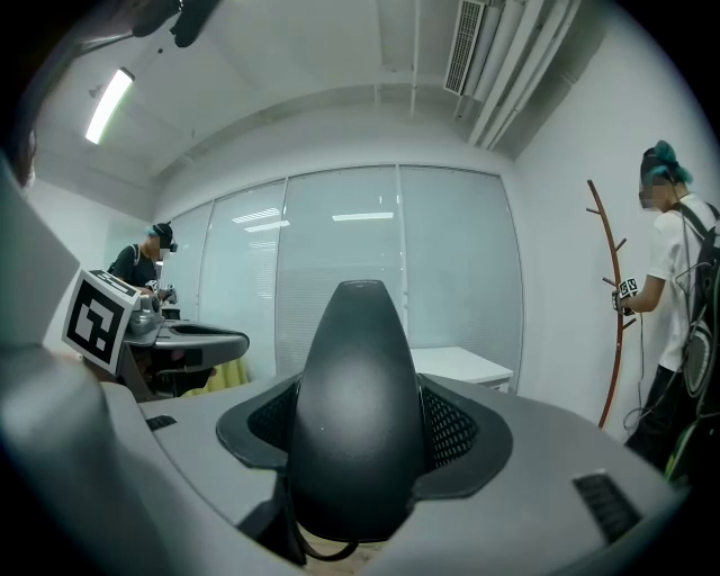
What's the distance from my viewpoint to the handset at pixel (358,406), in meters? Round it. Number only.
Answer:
0.07
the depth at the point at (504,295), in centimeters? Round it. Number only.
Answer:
114
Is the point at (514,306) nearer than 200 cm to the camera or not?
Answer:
Yes
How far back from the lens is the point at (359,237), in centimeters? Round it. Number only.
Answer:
131
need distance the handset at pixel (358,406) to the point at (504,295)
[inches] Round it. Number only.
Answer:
62
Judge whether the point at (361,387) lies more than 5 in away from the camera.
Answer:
No
